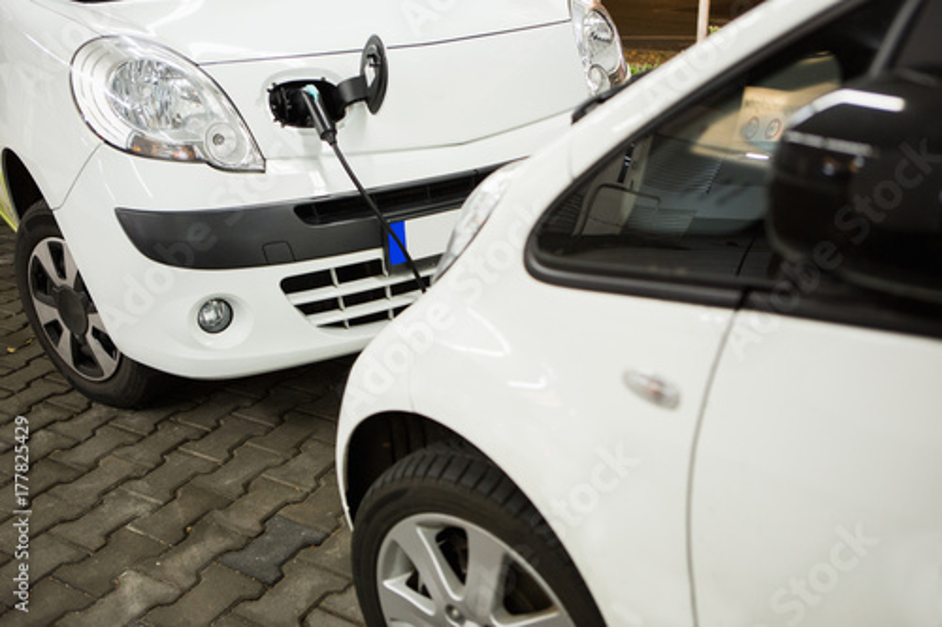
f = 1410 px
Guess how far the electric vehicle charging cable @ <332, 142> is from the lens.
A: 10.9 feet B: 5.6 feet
A: 10.9 feet
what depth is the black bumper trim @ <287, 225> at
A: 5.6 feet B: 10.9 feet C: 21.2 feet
B: 10.9 feet
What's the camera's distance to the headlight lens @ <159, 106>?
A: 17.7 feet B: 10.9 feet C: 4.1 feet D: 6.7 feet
B: 10.9 feet
